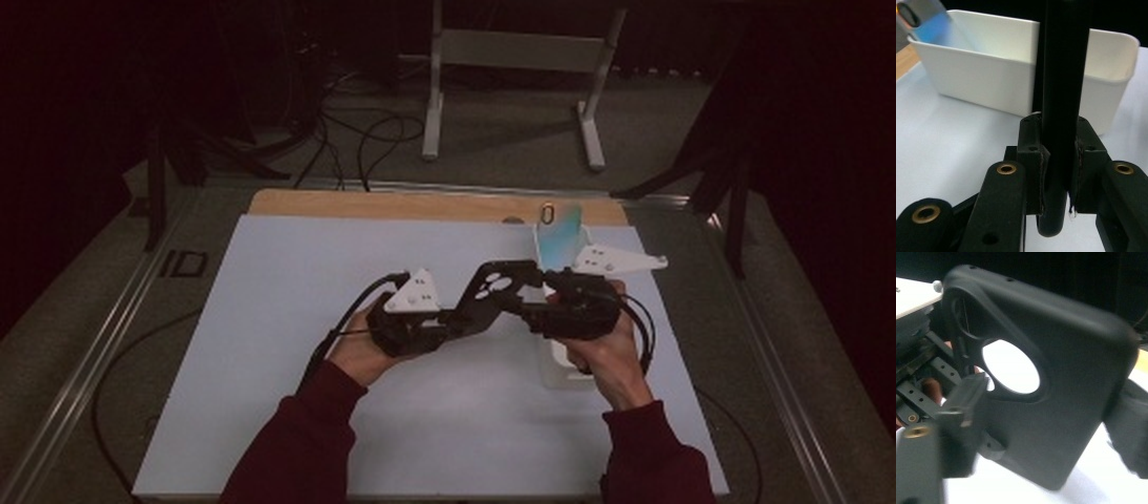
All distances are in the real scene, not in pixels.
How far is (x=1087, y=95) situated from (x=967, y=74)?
0.15m

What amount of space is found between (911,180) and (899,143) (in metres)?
0.07

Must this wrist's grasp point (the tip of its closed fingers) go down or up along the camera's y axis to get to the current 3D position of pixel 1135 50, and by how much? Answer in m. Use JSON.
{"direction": "up", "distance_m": 0.092}

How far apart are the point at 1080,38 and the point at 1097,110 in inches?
7.91

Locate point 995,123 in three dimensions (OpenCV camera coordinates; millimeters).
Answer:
(-36, -4, 316)

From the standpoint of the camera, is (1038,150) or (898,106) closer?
(1038,150)

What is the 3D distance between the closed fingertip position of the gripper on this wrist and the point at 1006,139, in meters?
0.19

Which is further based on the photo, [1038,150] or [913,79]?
[913,79]

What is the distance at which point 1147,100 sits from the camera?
32.9cm

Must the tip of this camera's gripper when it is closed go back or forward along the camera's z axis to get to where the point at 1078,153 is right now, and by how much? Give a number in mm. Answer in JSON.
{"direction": "back", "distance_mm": 35}

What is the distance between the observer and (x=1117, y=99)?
0.23 meters

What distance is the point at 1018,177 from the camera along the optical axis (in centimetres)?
6.8

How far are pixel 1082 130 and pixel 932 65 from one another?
275 mm

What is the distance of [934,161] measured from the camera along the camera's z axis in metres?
0.28

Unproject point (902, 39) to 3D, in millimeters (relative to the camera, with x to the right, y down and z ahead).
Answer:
(-956, -697, 1861)

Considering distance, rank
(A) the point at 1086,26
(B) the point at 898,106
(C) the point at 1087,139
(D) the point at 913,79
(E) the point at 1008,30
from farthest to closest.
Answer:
(D) the point at 913,79 → (B) the point at 898,106 → (E) the point at 1008,30 → (C) the point at 1087,139 → (A) the point at 1086,26

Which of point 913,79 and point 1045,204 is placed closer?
point 1045,204

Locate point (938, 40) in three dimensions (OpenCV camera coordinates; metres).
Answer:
(-0.116, -0.119, 0.322)

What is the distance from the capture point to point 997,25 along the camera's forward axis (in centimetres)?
32.9

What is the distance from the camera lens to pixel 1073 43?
0.200ft

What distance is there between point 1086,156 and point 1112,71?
0.838ft

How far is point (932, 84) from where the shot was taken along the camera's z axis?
38.2 cm

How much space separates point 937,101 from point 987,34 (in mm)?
128

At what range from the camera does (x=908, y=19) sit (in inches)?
11.32

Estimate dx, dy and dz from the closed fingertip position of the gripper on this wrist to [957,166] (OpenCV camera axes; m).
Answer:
(-0.090, 0.040, 0.161)

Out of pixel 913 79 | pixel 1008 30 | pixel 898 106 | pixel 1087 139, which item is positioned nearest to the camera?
pixel 1087 139

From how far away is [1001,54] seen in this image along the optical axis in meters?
0.36
